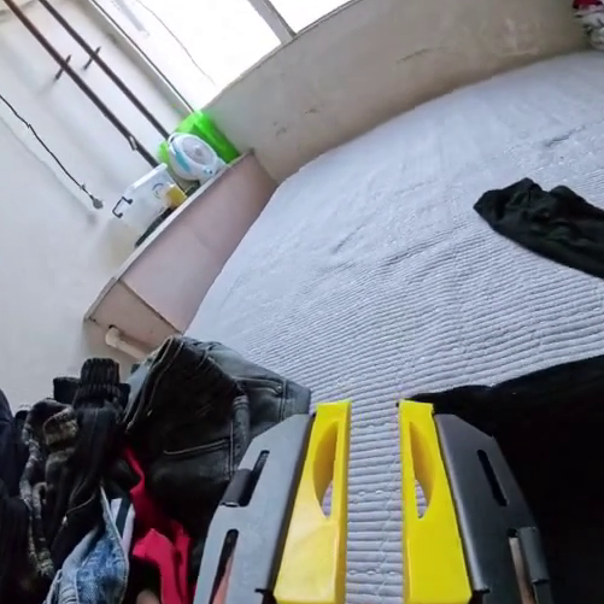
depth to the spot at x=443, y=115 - 41.8 inches
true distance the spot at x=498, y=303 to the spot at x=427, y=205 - 12.8 inches
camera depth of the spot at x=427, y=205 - 23.1 inches
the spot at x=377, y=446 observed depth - 11.2 inches
